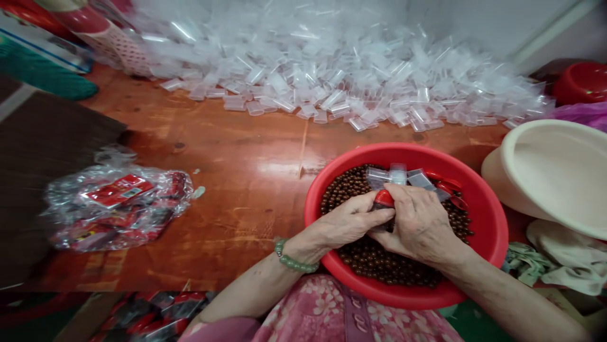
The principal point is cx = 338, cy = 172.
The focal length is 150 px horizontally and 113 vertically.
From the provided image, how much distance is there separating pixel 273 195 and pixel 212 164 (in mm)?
184

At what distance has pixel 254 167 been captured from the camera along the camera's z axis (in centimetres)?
37.7

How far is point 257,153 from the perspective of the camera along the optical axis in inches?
15.33

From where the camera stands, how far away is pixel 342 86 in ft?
1.438

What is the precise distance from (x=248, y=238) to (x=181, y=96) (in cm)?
54.8

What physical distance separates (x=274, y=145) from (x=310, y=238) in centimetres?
33.1

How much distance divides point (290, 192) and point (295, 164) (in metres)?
0.094

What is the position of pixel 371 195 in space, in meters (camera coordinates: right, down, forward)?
(0.043, 0.040, 0.199)

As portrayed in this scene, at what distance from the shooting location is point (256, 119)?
0.427 m

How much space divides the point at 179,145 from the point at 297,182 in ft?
1.068

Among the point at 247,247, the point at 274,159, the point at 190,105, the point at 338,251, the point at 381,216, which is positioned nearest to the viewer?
the point at 381,216

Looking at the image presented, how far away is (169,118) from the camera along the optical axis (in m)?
0.406

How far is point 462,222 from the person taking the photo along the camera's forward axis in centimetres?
29.2

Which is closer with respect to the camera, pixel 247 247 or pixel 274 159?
pixel 247 247

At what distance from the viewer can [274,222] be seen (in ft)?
1.101

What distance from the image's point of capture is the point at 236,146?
39.2 cm

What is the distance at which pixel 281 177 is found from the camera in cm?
37.2

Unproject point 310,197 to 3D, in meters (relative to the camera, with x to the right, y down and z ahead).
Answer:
(-0.046, 0.054, 0.246)

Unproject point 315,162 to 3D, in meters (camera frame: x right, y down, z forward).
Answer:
(-0.060, -0.032, 0.392)

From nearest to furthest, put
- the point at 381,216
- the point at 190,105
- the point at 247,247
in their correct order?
1. the point at 381,216
2. the point at 247,247
3. the point at 190,105

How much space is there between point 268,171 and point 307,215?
0.680 ft

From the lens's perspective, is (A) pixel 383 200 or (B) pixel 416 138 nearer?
(A) pixel 383 200
